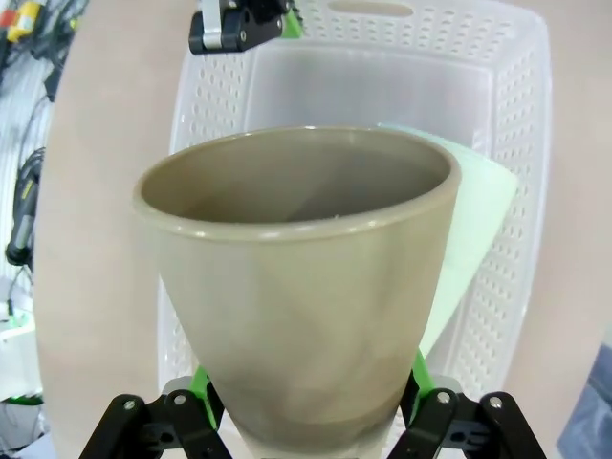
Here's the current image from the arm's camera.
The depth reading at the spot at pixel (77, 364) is 322 millimeters.
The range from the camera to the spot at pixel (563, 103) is 208 millimeters.
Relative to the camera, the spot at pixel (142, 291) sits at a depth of 291 millimeters.
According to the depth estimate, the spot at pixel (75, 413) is 335 millimeters from the camera.
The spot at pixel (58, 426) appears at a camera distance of 349 millimeters.
